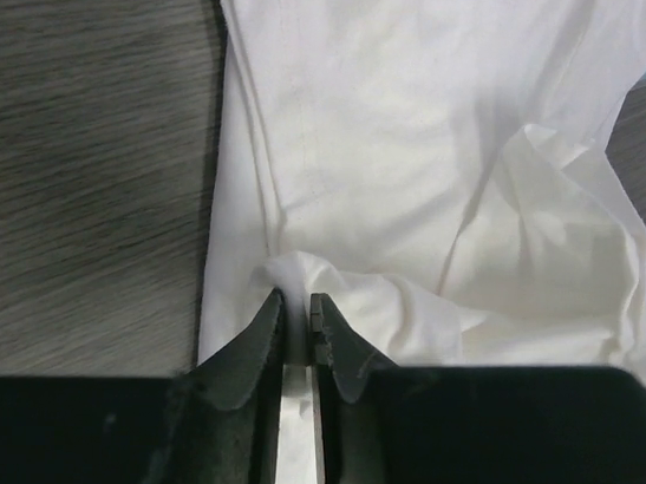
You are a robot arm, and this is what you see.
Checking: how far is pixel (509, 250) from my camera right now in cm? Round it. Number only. 23
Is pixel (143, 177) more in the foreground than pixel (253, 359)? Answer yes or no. No
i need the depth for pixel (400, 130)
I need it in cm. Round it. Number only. 17
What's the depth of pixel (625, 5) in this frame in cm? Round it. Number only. 21
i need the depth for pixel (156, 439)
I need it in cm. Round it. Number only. 3
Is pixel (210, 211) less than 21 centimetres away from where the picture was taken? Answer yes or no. Yes
